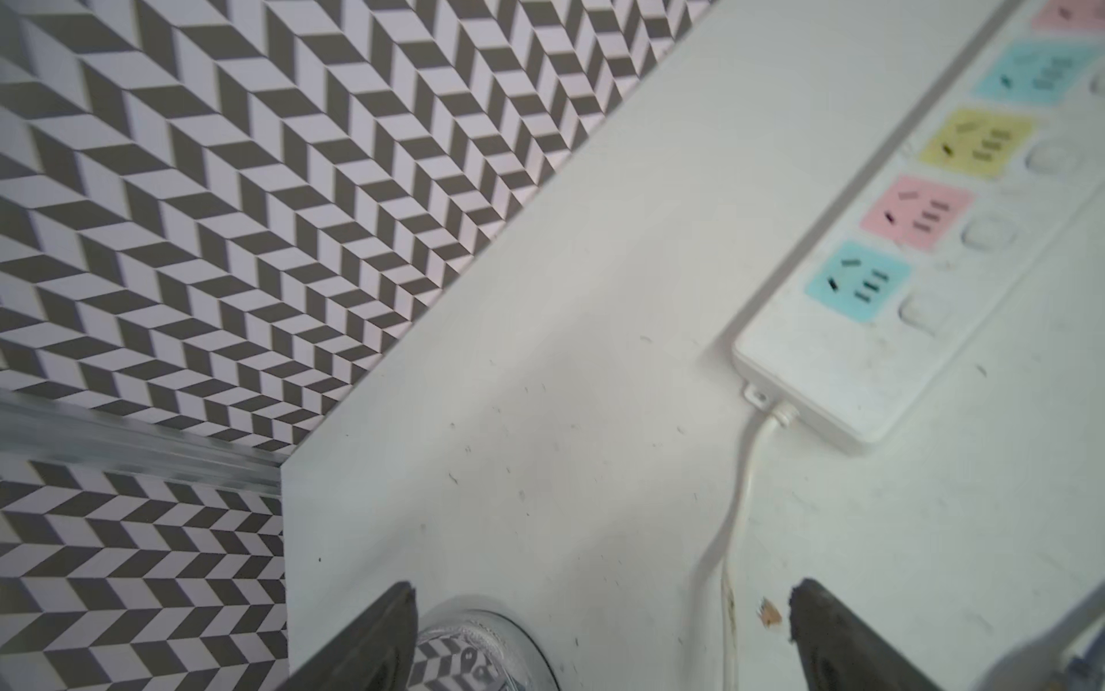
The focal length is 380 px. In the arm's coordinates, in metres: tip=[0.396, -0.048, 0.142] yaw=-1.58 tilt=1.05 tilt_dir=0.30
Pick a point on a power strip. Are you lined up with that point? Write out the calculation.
Power strip: at (980, 185)
Where the gripper would land if lowered vertically: (711, 595)
Offset right in the image ≈ 0.161 m
Offset up in the image ≈ 0.164 m
Image right, in the arm's axes = (cos(yaw), sin(yaw)) = (cos(-1.58), sin(-1.58)) = (-0.009, -1.000)
Image up, in the arm's axes = (-sin(yaw), cos(yaw)) = (1.000, -0.009)
Move = offset right · image right + offset up · image up = 0.161 · (-0.009, -1.000) + 0.164 · (1.000, -0.009) = (0.163, -0.162) m
Target = tip + move = (0.396, -0.048) + (0.163, -0.162) = (0.559, -0.210) m
Distance to move = √(0.163² + (-0.162)²) = 0.230 m
Lined up (within 0.02 m)? 0.230 ≥ 0.02, so no
